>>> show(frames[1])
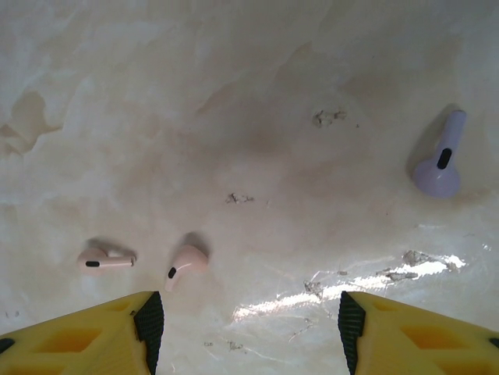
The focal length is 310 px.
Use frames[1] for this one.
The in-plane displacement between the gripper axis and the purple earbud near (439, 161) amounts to 68 mm to the right and 34 mm up.
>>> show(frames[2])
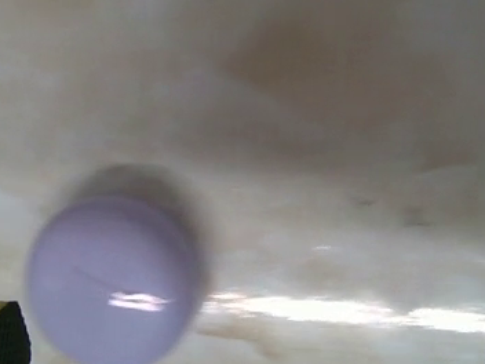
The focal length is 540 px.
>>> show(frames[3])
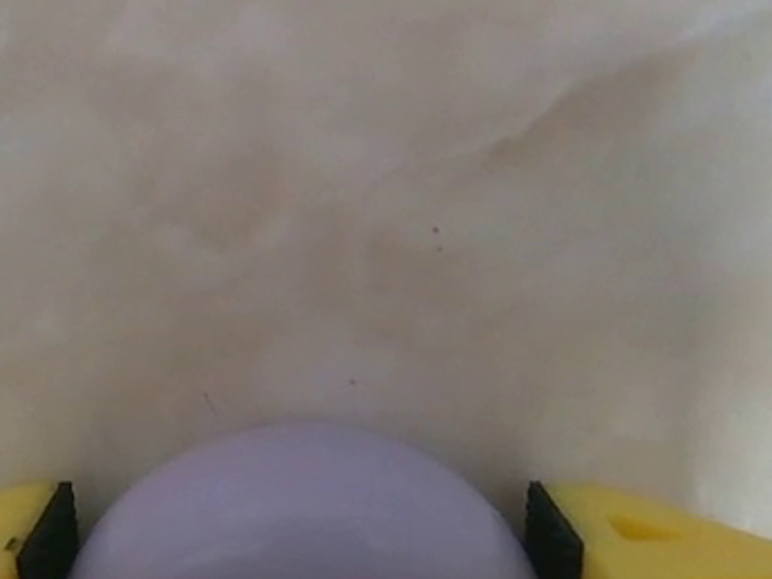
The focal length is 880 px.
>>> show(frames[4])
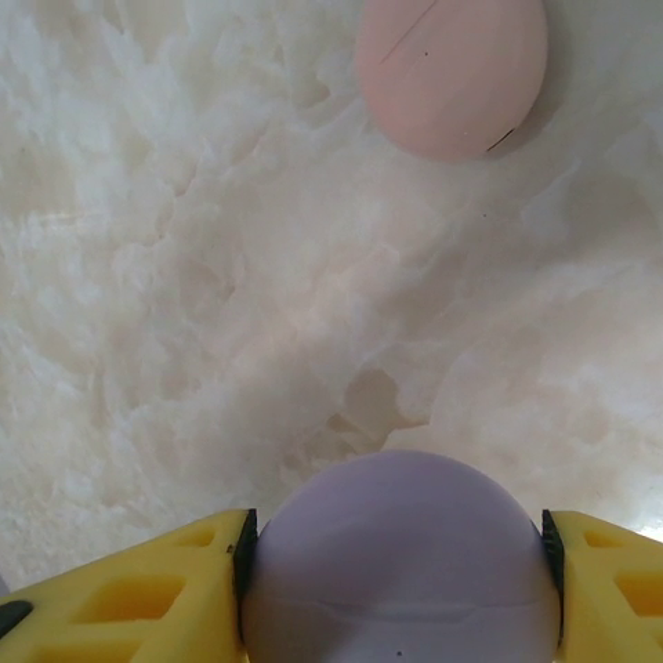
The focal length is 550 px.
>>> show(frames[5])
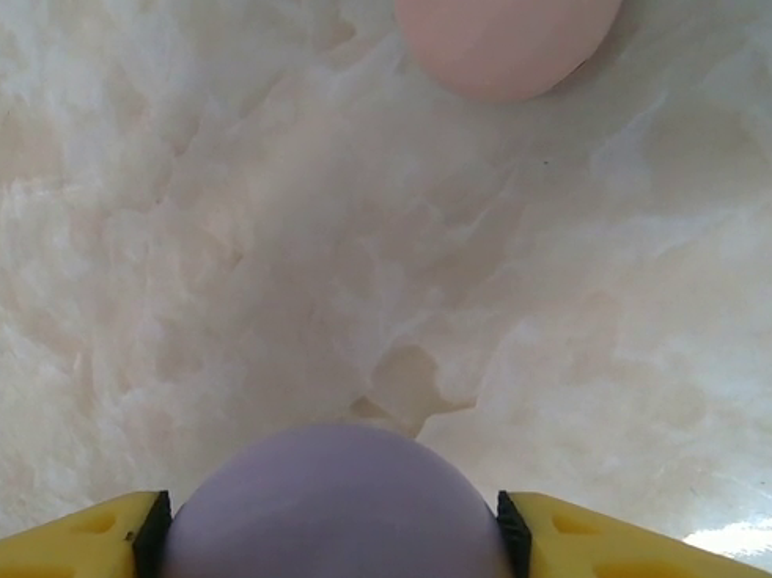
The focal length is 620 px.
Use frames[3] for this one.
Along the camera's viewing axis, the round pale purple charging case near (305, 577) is 75 mm out.
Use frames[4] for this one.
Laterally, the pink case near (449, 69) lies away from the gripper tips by 12 mm to the right.
